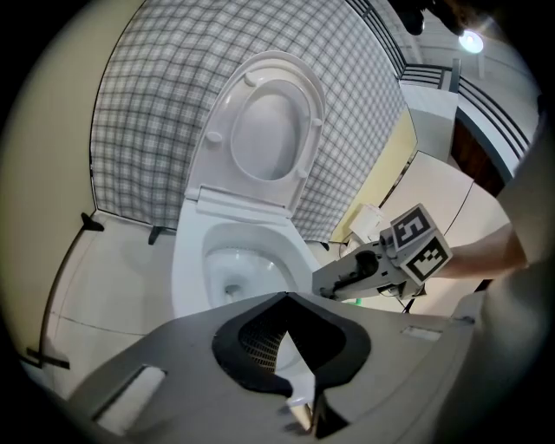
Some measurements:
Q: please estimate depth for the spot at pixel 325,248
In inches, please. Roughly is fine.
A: 55 in.
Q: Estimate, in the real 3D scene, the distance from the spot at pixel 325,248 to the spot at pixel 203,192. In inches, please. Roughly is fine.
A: 53 in.
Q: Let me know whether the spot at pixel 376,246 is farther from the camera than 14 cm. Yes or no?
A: Yes.
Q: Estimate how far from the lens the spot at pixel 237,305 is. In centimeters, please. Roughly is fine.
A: 8 cm.
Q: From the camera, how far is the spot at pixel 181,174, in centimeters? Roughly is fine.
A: 52 cm.
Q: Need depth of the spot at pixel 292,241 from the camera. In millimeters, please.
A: 407 mm.
